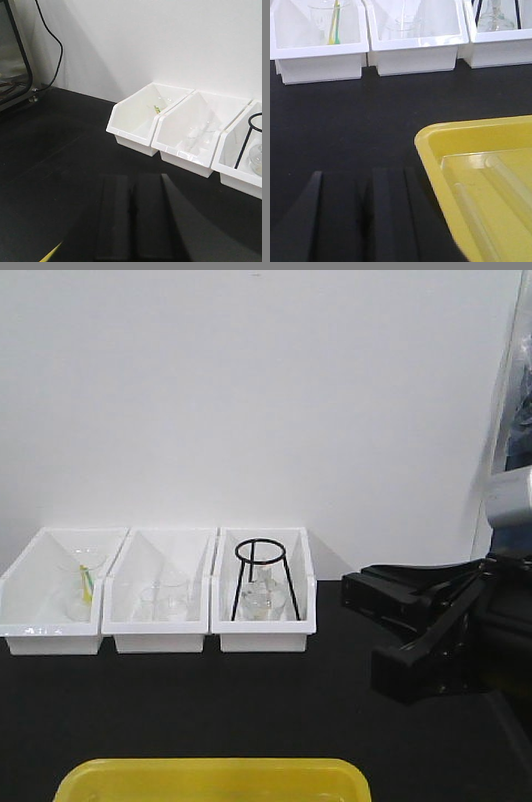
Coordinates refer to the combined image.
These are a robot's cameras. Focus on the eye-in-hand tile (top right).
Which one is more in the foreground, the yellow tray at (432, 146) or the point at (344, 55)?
The yellow tray at (432, 146)
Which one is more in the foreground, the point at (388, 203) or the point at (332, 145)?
The point at (388, 203)
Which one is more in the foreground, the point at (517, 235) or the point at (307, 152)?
The point at (517, 235)
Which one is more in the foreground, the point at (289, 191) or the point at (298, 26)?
The point at (289, 191)
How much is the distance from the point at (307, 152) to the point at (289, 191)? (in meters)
Roughly 0.070 m
